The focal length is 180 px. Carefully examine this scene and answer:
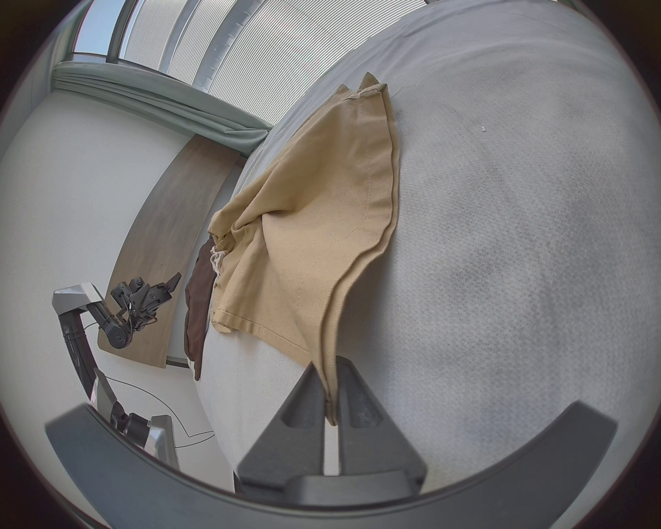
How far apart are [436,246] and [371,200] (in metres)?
0.049

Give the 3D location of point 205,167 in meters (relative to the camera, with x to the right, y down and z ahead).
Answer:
(-0.842, -0.665, 0.969)

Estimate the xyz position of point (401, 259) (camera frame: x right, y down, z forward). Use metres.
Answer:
(0.035, -0.003, 0.084)

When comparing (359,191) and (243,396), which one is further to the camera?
(243,396)

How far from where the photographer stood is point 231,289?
0.183m

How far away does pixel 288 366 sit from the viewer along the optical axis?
121 millimetres

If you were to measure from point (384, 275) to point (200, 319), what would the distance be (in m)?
0.513

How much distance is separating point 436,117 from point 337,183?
8.8 centimetres

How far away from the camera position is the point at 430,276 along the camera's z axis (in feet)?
0.231

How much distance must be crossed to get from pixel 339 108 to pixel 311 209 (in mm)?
87

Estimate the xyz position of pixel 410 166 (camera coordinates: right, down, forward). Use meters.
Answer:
(0.050, -0.061, 0.095)

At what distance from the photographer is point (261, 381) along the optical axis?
5.68 inches

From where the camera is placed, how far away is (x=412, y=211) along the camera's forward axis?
87 mm

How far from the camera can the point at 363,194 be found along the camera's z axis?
10.9 centimetres

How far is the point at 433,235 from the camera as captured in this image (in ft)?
0.245

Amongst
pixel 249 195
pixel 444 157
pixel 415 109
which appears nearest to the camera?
pixel 444 157

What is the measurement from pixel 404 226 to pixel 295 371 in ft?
0.384

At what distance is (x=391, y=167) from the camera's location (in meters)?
0.101

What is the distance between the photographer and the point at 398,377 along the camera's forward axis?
0.065 meters

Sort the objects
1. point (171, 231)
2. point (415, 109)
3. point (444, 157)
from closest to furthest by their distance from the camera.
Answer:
point (444, 157)
point (415, 109)
point (171, 231)

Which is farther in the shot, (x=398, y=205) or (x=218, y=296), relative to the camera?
(x=218, y=296)

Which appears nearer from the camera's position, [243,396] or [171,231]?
[243,396]
